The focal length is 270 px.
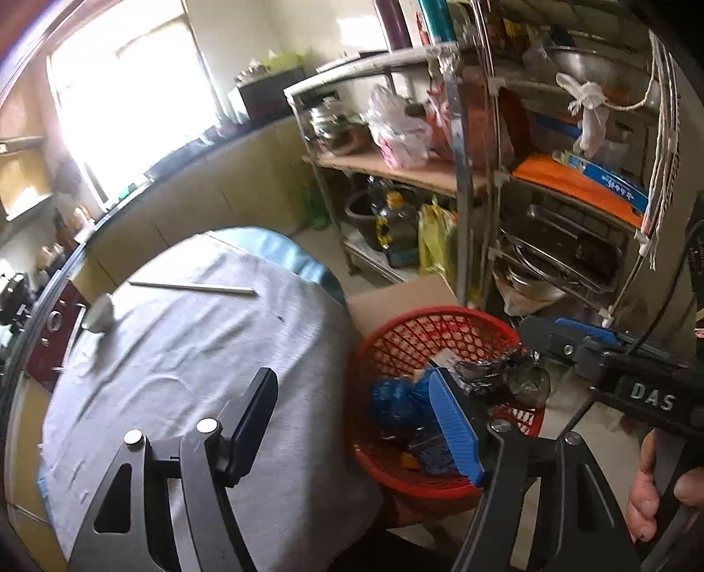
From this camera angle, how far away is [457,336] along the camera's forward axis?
36.4 cm

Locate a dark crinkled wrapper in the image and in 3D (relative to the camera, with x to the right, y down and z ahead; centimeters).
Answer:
(507, 368), at (15.5, 6.6, 23.3)

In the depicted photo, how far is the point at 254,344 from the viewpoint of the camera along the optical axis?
31.9 centimetres

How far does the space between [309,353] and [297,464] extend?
11.5 centimetres

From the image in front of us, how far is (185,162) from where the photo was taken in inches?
42.79

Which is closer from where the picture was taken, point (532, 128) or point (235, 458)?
point (235, 458)

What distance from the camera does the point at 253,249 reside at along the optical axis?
19.08 inches

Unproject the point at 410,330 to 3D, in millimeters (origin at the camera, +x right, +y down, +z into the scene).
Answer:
(81, 39, 365)

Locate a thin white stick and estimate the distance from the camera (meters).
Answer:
[194,287], 0.449 meters

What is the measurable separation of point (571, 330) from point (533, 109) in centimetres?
61.6

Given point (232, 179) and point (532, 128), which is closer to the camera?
point (532, 128)

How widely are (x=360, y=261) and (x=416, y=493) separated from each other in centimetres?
113.9

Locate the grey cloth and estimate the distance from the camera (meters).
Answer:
(185, 353), 0.340 meters

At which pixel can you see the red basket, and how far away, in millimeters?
(383, 476), 226 millimeters

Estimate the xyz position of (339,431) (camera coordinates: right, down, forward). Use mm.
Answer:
(-11, 124, 238)

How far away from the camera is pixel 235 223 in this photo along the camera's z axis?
55.66 inches

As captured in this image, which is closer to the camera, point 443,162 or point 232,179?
point 443,162

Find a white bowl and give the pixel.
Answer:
[100,312]

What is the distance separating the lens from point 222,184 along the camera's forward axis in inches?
49.58

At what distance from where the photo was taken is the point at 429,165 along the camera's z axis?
60.1 cm

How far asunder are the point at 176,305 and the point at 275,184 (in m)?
1.214

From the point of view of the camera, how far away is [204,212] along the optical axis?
127.9 centimetres
